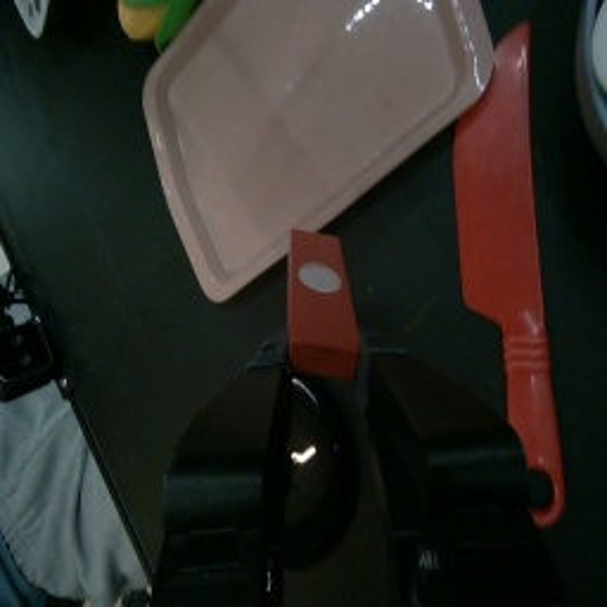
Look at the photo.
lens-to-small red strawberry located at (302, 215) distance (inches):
Can't see any small red strawberry.
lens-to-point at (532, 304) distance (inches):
8.1
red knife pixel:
(508, 257)
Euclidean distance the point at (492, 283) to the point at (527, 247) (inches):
0.9
